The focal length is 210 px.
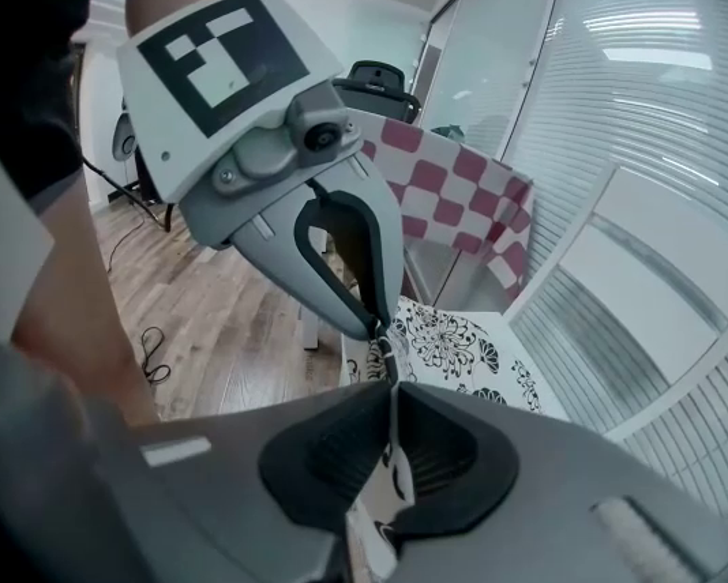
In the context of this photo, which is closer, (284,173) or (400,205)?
(284,173)

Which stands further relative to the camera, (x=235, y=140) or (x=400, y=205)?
(x=400, y=205)

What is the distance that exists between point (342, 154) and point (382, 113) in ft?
4.025

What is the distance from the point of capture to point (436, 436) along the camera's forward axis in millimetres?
71

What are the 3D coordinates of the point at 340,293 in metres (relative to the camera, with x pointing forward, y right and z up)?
(0.121, -0.014, -0.001)

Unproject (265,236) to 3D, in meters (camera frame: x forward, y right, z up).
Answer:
(0.100, -0.051, 0.028)

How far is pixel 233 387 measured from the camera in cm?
63.4

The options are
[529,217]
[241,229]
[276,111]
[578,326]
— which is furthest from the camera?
[529,217]

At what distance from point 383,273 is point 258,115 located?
0.109 meters

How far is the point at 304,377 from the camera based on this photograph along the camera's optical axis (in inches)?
27.92

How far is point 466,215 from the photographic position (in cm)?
50.0

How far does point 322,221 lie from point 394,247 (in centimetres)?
5.9

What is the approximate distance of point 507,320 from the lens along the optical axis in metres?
0.445

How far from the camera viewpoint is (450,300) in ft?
2.746

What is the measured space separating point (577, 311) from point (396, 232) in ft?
1.733

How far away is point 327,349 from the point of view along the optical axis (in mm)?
815

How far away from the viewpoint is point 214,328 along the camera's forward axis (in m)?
0.783

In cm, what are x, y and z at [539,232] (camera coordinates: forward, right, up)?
(44.4, 49.7, 16.7)

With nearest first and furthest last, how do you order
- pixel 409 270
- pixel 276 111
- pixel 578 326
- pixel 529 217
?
pixel 276 111 → pixel 578 326 → pixel 529 217 → pixel 409 270

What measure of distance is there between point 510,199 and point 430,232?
0.263 m

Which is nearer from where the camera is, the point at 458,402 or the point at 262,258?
the point at 458,402

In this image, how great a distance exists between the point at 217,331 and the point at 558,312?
3.879ft

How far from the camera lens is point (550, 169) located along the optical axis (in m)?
0.379
